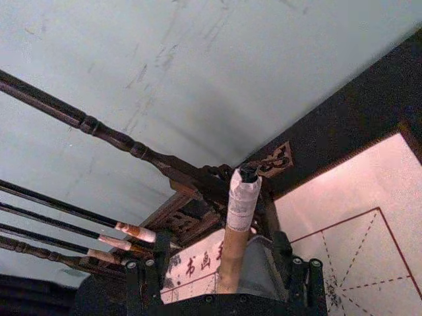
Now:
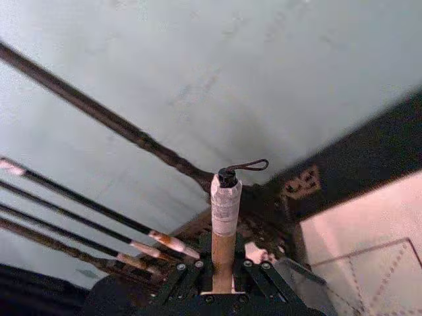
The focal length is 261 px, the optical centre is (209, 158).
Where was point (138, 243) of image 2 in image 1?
[106, 238]
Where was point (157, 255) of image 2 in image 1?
[129, 248]
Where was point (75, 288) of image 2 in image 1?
[62, 288]
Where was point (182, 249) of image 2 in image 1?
[153, 239]
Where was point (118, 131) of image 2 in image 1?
[57, 117]
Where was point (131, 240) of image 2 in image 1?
[98, 235]
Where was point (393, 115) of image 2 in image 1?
[361, 82]
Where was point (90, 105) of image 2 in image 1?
[19, 88]
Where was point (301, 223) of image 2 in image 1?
[275, 201]
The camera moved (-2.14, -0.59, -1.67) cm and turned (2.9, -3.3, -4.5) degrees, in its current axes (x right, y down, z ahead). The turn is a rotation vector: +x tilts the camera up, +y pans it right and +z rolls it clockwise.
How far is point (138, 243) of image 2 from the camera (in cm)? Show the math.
In image 1: (106, 238)
Lens distortion: small
Without the rotation = (106, 238) rotated by (-2.9, 3.3, 4.5) degrees = (115, 243)
Parallax in x = 115 − 138 = -23 px
Pixels from centre = 115 − 209 = -94 px
Depth = (focal length × move right − pixels from centre × move ahead) ÷ parallax = (261 × (-2.14) − (-94) × (-1.67)) ÷ (-23) = (-558.54 − 156.98) ÷ (-23) = -715.52 ÷ (-23) = 31.1 cm
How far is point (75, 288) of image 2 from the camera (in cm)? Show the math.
In image 1: (62, 288)
Lens distortion: small
Without the rotation = (62, 288) rotated by (-2.9, 3.3, 4.5) degrees = (68, 289)
Parallax in x = 68 − 75 = -7 px, too small to triangulate
Depth ≈ 89.1 cm
